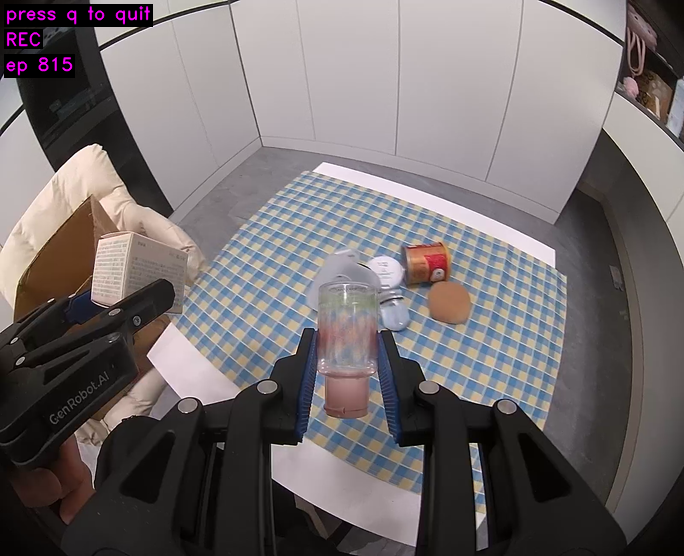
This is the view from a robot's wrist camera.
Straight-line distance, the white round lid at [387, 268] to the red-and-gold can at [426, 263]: 2.4 in.
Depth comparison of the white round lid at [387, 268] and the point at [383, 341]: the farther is the white round lid at [387, 268].
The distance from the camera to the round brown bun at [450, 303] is 13.1 in.
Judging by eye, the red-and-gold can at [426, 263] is 13.1 in from the camera.
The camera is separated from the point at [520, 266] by 14.7 in.
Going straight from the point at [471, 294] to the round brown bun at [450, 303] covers 2.0 in.
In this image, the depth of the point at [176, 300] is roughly 5.6 in.
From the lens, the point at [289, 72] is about 40.8 in away.
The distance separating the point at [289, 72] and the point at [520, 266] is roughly 51.8 in.
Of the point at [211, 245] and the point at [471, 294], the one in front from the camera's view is the point at [471, 294].
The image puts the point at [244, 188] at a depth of 50.1 in.
